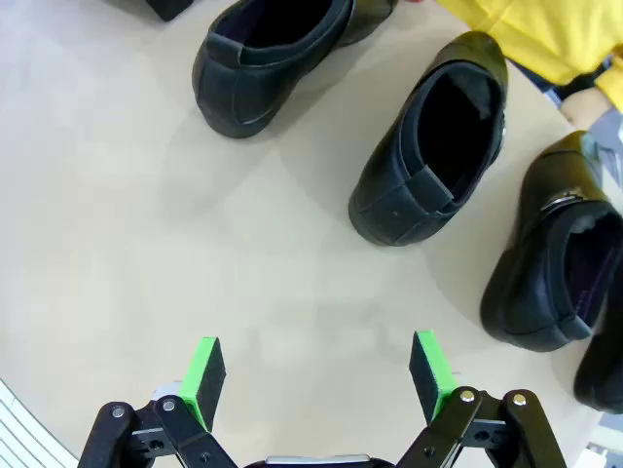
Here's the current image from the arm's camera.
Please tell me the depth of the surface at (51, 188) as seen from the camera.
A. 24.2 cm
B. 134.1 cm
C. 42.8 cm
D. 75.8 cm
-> A
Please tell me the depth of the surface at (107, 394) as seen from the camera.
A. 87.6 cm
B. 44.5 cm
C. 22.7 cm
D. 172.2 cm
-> C
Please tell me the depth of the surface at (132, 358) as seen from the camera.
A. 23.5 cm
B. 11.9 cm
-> A
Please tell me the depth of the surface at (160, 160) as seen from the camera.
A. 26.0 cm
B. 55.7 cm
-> A
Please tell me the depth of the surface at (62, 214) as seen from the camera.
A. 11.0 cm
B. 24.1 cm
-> B
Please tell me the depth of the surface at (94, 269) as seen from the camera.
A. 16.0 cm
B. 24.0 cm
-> B
